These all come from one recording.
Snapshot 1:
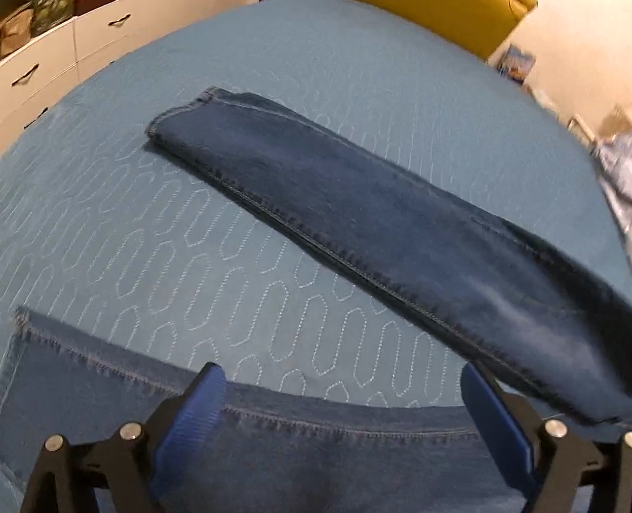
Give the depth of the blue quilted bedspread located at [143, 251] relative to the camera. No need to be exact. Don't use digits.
ten inches
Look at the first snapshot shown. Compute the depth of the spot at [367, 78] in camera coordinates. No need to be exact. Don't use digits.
twenty-one inches
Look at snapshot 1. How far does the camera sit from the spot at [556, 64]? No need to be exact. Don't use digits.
forty-eight inches
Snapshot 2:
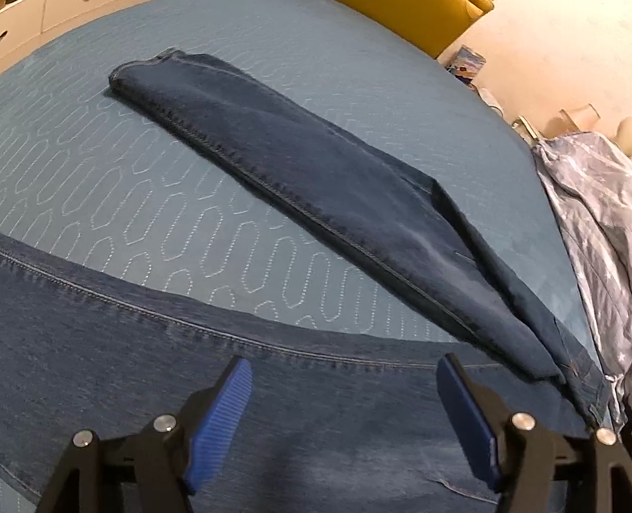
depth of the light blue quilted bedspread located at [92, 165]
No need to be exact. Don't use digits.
nine inches
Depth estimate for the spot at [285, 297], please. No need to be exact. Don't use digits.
ten inches
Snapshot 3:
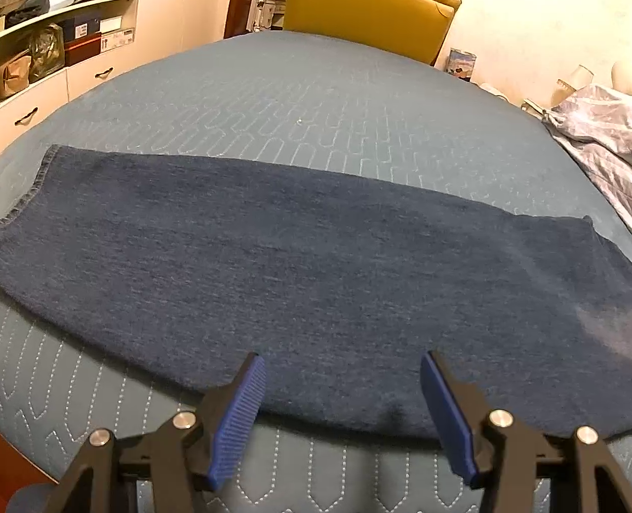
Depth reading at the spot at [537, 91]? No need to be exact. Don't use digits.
sixty-three inches
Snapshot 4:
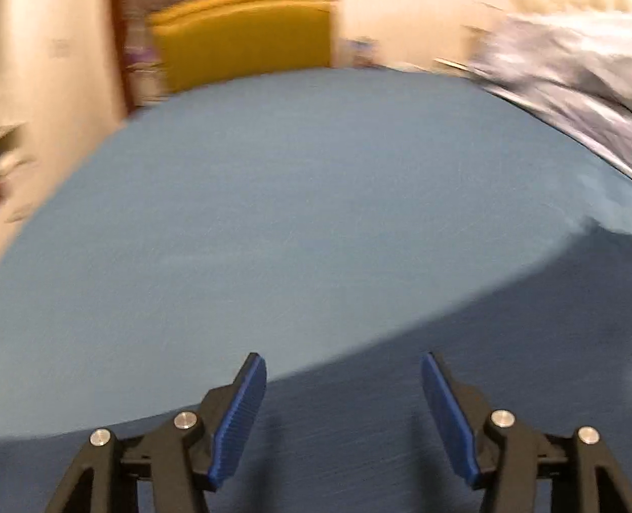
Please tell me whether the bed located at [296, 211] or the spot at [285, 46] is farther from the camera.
the spot at [285, 46]
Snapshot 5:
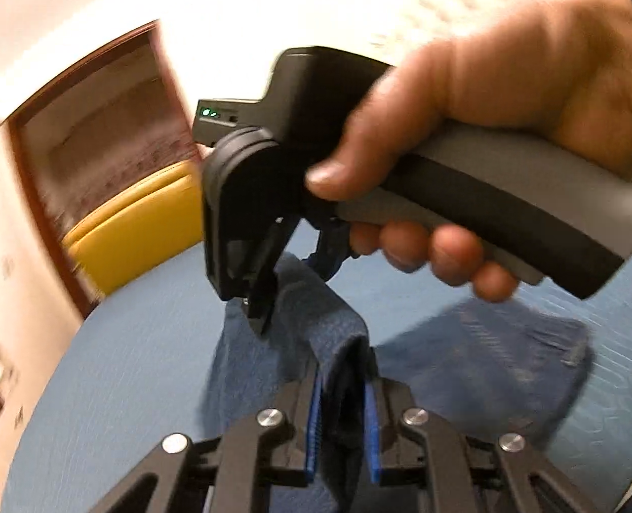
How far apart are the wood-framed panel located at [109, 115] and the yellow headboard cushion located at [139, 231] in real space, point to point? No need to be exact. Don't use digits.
one hundred six inches
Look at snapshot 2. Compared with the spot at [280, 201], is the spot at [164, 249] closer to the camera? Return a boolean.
true
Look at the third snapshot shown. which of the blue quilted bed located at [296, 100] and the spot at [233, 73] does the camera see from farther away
the spot at [233, 73]
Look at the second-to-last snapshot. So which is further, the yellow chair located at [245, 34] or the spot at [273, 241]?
the yellow chair located at [245, 34]
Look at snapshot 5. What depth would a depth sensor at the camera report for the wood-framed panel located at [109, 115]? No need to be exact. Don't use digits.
one hundred fifteen inches
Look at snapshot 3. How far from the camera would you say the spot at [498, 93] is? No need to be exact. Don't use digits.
sixty-two inches
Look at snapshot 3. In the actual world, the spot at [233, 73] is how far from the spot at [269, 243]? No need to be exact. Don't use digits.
nineteen inches
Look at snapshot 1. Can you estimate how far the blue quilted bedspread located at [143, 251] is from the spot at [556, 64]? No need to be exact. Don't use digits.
eighty-eight inches
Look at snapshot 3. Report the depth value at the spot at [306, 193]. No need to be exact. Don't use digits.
ten inches
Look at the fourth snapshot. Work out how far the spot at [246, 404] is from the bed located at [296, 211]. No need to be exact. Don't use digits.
ten inches
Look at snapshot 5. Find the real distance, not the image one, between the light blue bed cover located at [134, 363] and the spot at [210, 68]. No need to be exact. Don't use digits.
eighty-two inches
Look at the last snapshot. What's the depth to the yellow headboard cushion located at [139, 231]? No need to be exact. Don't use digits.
fifty-eight inches
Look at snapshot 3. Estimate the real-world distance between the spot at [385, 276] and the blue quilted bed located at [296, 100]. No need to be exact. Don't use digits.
fourteen inches
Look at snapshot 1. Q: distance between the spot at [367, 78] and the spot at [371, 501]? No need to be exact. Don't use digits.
twenty-five inches
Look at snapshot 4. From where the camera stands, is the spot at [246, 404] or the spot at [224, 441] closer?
the spot at [224, 441]
